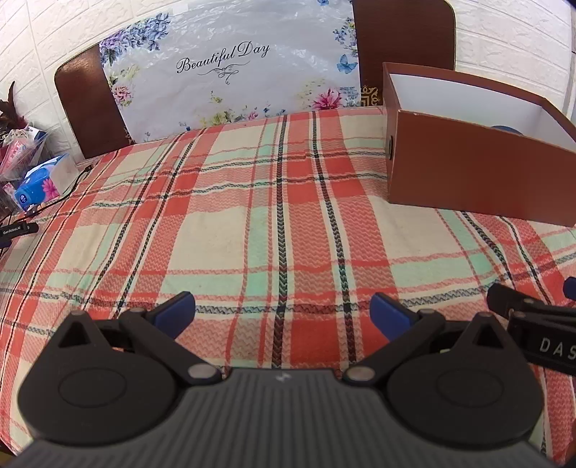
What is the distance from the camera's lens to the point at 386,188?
0.272 meters

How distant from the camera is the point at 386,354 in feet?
0.205

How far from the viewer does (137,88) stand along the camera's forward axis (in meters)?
0.404

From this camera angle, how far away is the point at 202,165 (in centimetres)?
34.8

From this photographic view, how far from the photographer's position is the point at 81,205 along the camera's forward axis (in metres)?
0.341

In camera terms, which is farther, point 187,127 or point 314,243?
point 187,127

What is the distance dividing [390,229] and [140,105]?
493mm

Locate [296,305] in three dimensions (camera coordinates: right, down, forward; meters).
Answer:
(0.011, 0.054, 0.188)

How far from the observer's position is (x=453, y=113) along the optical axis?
29.9 cm

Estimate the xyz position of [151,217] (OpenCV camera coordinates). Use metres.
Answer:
(-0.154, -0.017, 0.290)

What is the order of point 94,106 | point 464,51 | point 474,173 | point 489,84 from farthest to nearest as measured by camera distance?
point 94,106 → point 464,51 → point 489,84 → point 474,173

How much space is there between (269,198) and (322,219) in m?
0.064

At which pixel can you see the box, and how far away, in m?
[479,180], 0.196 m

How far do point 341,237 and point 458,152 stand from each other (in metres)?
0.129

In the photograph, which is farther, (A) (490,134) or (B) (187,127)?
(B) (187,127)

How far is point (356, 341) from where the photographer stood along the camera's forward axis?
162 mm

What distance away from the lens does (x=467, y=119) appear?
29.7 centimetres

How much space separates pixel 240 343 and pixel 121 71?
513mm

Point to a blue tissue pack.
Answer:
[40, 180]

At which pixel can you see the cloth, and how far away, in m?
[252, 223], 0.254 m
